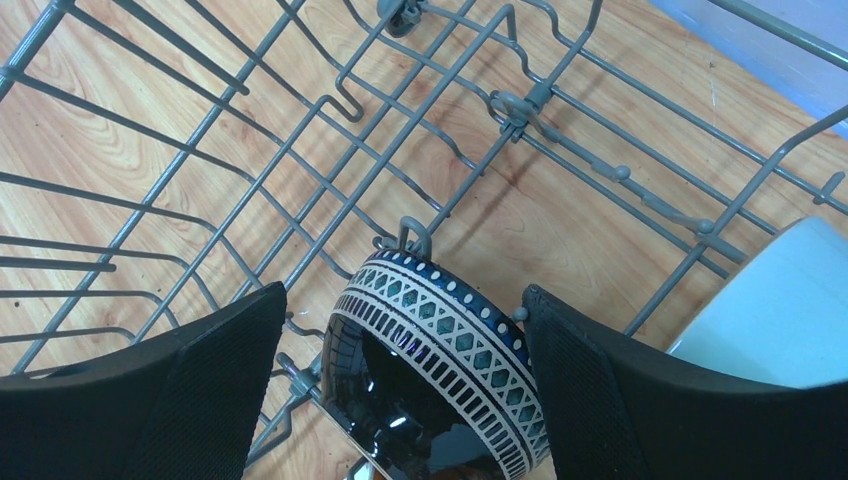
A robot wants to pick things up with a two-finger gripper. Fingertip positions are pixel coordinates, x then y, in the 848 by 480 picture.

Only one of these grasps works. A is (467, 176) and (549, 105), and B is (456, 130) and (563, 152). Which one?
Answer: B

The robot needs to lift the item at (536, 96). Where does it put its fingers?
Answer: [[477, 103], [525, 169]]

